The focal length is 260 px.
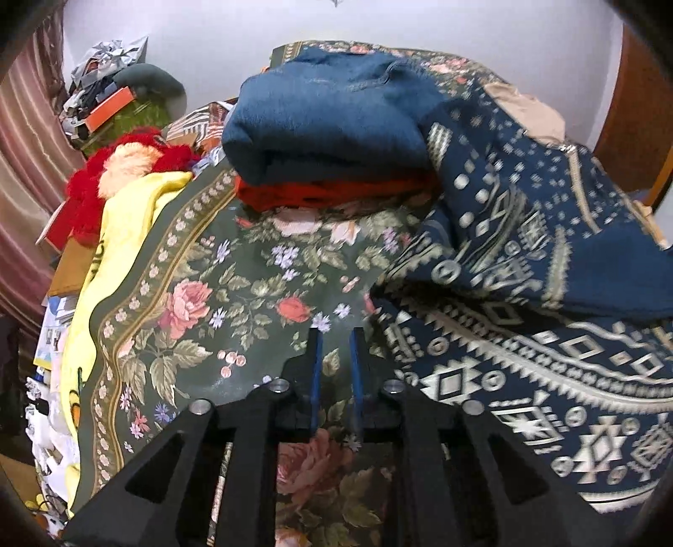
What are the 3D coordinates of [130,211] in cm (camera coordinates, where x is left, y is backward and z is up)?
(21.6, -20.4, 6.3)

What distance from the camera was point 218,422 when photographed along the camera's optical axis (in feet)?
0.19

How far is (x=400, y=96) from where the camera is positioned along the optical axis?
18.8 centimetres

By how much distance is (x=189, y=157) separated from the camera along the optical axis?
0.40 metres

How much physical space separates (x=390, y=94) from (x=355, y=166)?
0.08 meters

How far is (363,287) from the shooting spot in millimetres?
190

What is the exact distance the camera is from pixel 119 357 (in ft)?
0.39

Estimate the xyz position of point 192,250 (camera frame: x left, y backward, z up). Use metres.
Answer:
(0.117, -0.189, 0.017)

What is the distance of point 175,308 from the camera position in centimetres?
15.3

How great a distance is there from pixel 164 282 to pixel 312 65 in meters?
0.28

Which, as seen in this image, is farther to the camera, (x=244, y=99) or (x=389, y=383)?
(x=244, y=99)

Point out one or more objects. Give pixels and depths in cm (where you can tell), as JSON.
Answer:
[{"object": "floral bed cover", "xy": [236, 286]}, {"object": "yellow blanket", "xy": [105, 236]}, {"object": "red plush toy", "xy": [126, 164], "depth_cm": 29.4}, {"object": "red garment", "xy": [337, 192], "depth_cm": 24.7}]

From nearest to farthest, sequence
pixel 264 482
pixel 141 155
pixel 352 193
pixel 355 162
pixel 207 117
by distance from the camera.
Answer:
1. pixel 264 482
2. pixel 355 162
3. pixel 352 193
4. pixel 141 155
5. pixel 207 117

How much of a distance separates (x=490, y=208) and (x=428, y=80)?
0.507 ft

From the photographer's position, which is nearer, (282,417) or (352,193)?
(282,417)

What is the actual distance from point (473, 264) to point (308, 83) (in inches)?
7.61

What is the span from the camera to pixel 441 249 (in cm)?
13.8

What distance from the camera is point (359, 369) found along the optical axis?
89 millimetres
